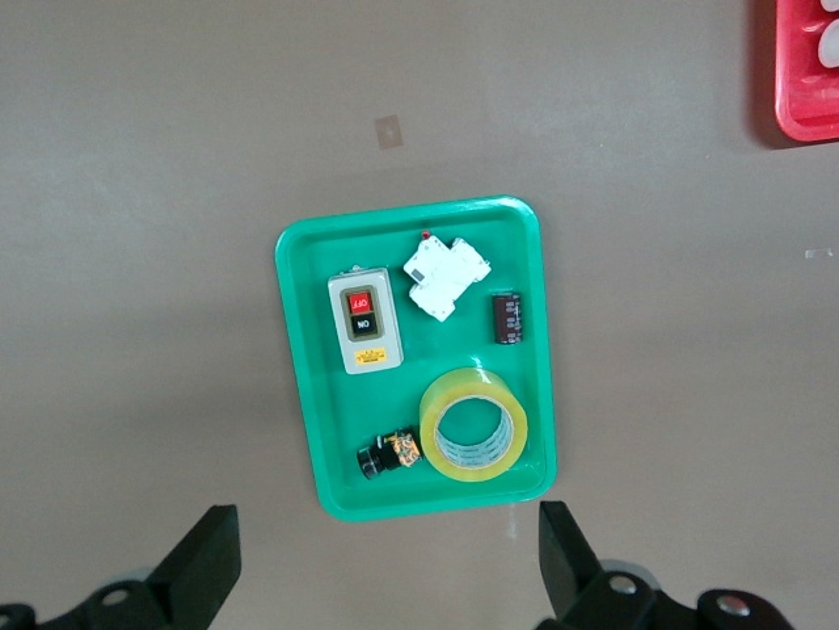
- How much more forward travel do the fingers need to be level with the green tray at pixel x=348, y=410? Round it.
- 40 cm or so.
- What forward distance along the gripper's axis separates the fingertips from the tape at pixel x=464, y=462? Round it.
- The tape at pixel x=464, y=462 is 36 cm ahead.
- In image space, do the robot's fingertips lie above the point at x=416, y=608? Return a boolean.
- True.
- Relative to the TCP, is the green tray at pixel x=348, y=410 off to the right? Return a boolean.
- false
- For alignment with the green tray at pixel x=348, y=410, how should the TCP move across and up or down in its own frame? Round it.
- The gripper should go 7 cm to the left and 7 cm down.
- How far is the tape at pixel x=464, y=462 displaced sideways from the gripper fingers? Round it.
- That's 5 cm to the right.
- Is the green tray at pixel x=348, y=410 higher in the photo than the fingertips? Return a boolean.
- True.
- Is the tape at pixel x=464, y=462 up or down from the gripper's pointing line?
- In the gripper's own frame, the vertical direction toward the tape at pixel x=464, y=462 is down.
